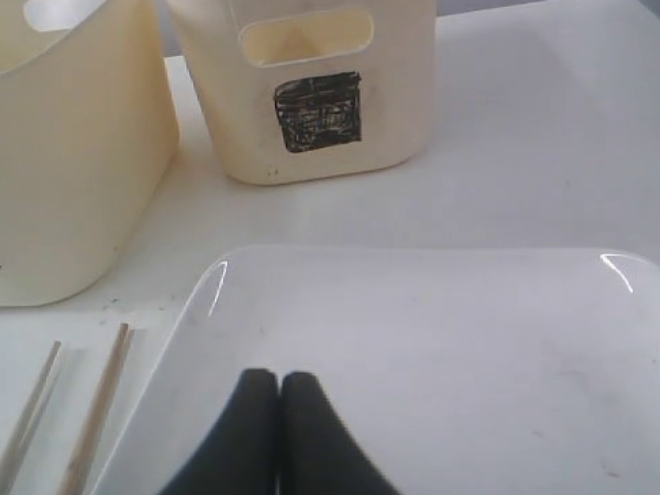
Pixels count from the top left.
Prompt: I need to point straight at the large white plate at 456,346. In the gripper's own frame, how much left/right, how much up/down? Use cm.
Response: right: 9.0 and down: 9.2

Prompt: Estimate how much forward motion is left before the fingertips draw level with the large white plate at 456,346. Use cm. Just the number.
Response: 18.4

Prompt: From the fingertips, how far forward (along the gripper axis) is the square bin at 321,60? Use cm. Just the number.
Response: 31.3

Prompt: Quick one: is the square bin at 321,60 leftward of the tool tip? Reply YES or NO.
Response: NO

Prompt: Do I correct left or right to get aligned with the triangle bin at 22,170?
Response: left

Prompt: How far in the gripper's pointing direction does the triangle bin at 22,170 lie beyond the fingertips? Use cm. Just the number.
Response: 24.6

